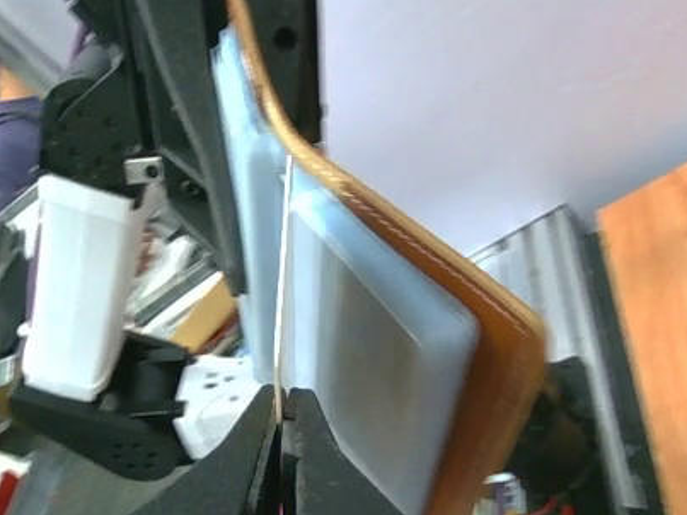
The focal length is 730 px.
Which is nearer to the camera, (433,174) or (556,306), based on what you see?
(556,306)

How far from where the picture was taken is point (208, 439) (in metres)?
0.497

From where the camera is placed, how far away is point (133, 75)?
32.1 cm

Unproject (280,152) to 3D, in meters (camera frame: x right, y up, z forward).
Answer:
(-0.015, 0.025, 0.180)

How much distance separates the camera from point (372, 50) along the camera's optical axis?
0.690m

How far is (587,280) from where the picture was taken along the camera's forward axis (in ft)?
2.292

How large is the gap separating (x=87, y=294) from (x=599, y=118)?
50.7 centimetres

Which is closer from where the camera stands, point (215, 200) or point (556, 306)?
point (215, 200)

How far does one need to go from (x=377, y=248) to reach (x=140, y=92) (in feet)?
0.663

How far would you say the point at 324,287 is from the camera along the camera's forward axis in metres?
0.168

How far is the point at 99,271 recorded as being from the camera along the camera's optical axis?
42.1 centimetres

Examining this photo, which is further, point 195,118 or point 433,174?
point 433,174

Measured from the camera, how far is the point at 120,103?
1.168ft

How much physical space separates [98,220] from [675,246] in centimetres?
48.2

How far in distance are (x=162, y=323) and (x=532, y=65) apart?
60.2 centimetres

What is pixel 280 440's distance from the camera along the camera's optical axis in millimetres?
110

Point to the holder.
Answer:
[479, 365]

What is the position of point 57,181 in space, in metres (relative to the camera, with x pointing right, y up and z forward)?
(-0.151, 0.040, 0.384)
